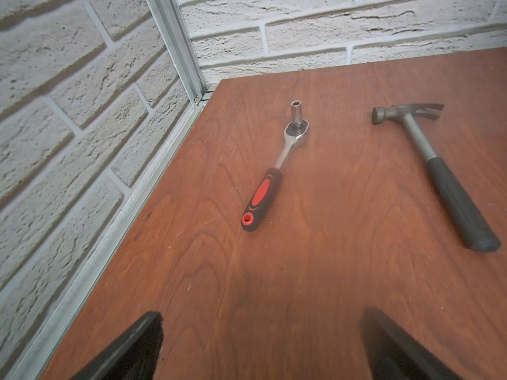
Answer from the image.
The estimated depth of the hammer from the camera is 14.7 cm.
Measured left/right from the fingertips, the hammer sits 14.9 cm right.
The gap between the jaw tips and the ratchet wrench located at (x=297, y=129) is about 20.5 cm.
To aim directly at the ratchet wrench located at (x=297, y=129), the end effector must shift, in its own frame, up.
